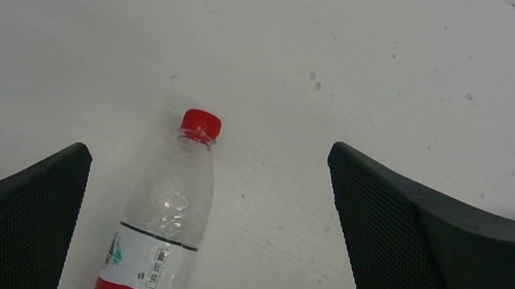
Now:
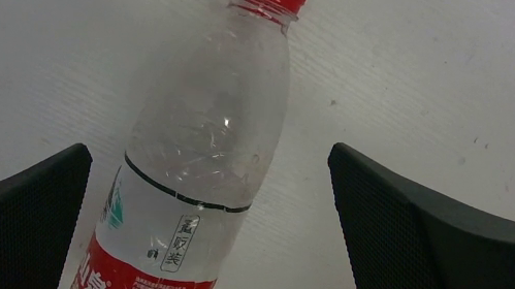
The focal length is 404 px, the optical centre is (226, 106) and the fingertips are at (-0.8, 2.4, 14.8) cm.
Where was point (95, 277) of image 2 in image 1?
out of view
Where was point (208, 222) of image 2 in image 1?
[174, 254]
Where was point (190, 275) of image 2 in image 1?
out of view
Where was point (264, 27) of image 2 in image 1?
[198, 147]
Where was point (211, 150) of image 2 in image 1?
[173, 210]
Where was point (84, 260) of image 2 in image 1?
out of view
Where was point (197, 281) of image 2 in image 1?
out of view
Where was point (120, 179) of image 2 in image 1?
[119, 236]
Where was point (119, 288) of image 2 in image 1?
out of view
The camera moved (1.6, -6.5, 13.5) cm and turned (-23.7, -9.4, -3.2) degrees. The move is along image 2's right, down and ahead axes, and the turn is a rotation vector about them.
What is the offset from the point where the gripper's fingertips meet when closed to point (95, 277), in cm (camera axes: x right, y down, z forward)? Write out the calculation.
Match in image 1: out of view, so can't triangulate
Estimated depth ≈ 16.8 cm
Right of the camera = (x − centre x) × depth / focal length = (95 − 226) × 16.8 / 404 = -5.4 cm
Down from the camera = (y − centre y) × depth / focal length = (277 − 106) × 16.8 / 404 = 7.1 cm
Offset = (right, down, depth) − fingertips = (-5.4, 7.1, 16.8) − (-0.8, 2.4, 14.8) = (-4.6, 4.7, 2.0) cm
Between the fingers? no
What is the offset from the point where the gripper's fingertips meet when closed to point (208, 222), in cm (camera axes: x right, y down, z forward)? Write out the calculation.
Match in image 1: (174, 254)
Lens distortion: small
Corrected for the turn = (174, 254) rotated by (23.7, 9.4, 3.2) degrees = (239, 79)
Parallax in y = 79 − 222 = -143 px
Pixels from centre = 79 − 106 = -27 px
Depth = (focal length × move down − pixels from centre × move ahead) / parallax = (404 × (-6.5) − (-27) × 13.5) / (-143) = (-2626 − (-364.5)) / (-143) = -2261.5 / (-143) = 15.8 cm
Right of the camera = (x − centre x) × depth / focal length = (208 − 226) × 15.8 / 404 = -0.7 cm
Down from the camera = (y − centre y) × depth / focal length = (222 − 106) × 15.8 / 404 = 4.5 cm
Offset = (right, down, depth) − fingertips = (-0.7, 4.5, 15.8) − (-0.8, 2.4, 14.8) = (0.1, 2.1, 1.0) cm
Between the fingers? no
